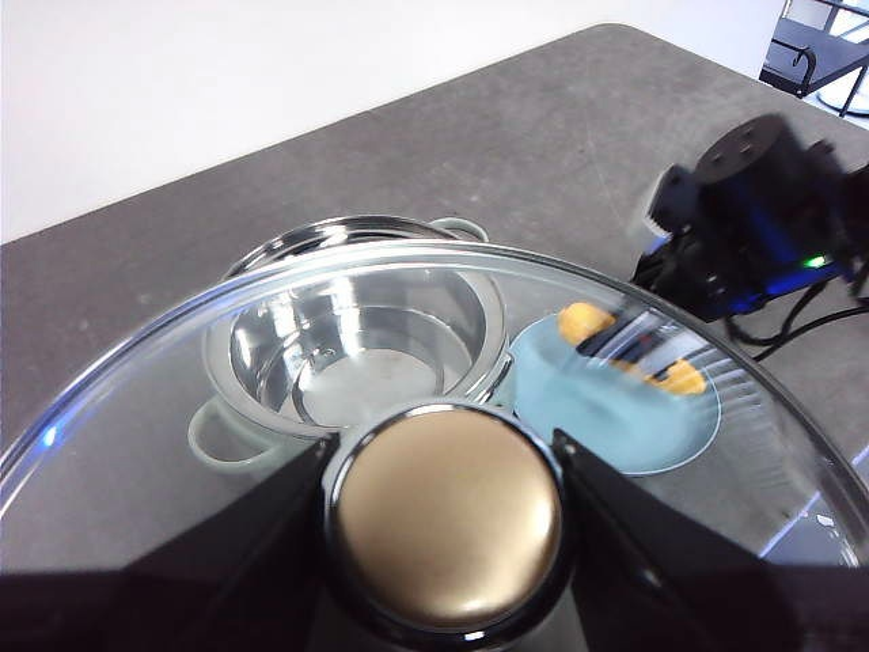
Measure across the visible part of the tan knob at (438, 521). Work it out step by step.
Actual size ≈ 3.5 cm
Endpoints: (343, 541), (558, 498)
Apparent size = √((558 - 343)² + (541 - 498)²) = 219 px
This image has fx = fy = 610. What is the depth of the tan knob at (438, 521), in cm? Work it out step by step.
Distance = focal length · actual size / apparent size = 610 · 3.5 / 219 = 9.7 cm
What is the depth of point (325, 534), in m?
0.101
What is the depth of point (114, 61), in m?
0.718
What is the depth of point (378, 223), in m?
0.557
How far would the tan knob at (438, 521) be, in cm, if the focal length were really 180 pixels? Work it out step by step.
Distance = focal length · actual size / apparent size = 180 · 3.5 / 219 = 2.9 cm
